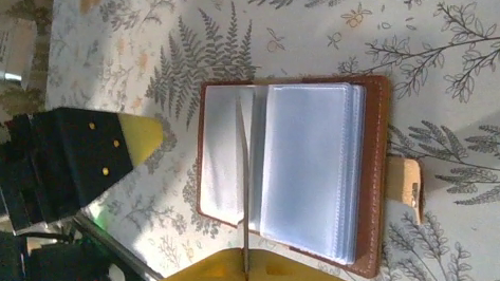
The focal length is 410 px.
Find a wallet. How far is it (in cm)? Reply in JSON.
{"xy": [315, 131], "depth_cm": 23.4}
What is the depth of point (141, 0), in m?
0.423
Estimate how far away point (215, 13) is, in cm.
32.5
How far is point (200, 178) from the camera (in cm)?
32.0
